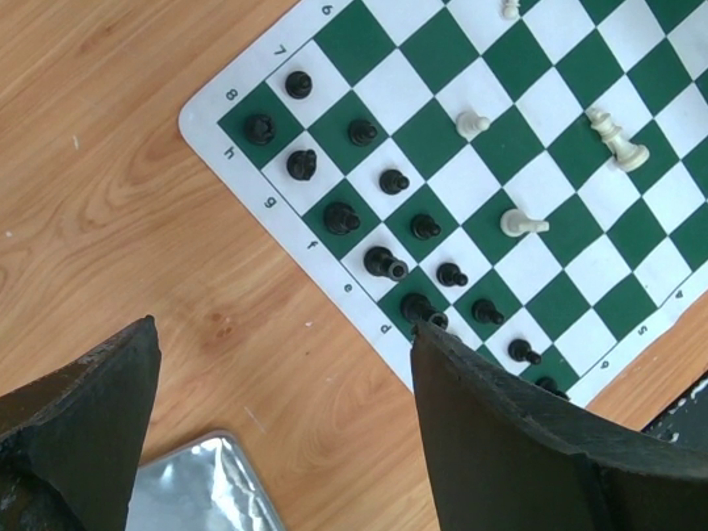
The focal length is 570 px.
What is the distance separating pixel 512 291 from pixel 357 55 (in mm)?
184

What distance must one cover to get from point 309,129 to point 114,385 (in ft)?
0.84

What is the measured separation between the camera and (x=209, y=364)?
34.6cm

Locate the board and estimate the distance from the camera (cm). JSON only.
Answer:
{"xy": [439, 51], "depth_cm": 35.2}

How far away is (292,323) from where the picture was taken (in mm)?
357

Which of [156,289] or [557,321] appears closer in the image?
[156,289]

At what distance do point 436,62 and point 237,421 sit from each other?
255mm

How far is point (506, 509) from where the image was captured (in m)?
0.09

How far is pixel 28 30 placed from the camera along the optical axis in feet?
0.94

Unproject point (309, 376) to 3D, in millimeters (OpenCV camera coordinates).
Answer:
(-30, 71, 366)

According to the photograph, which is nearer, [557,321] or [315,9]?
[315,9]

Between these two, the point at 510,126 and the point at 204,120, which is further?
the point at 510,126

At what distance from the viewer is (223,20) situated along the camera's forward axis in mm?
314

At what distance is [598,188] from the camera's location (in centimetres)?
39.9

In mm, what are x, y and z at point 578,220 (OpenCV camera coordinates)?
(149, -30, 399)

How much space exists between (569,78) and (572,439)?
349 millimetres

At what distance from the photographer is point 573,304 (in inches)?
16.14

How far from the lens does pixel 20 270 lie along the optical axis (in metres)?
0.30
